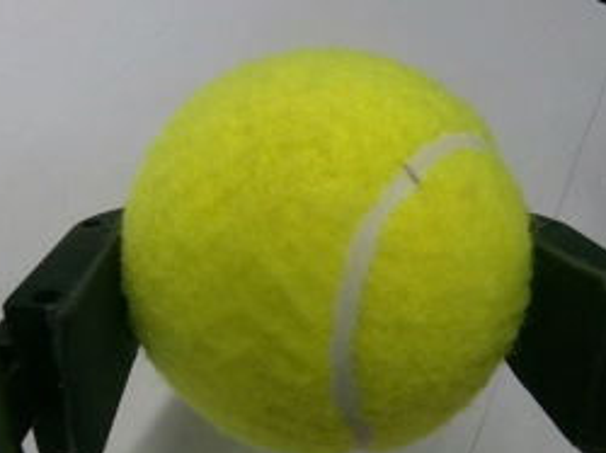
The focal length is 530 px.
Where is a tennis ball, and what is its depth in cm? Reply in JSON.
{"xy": [326, 250], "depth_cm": 6.9}
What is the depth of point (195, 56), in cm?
21.1
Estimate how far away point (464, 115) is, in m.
0.080
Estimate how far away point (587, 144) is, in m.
0.227
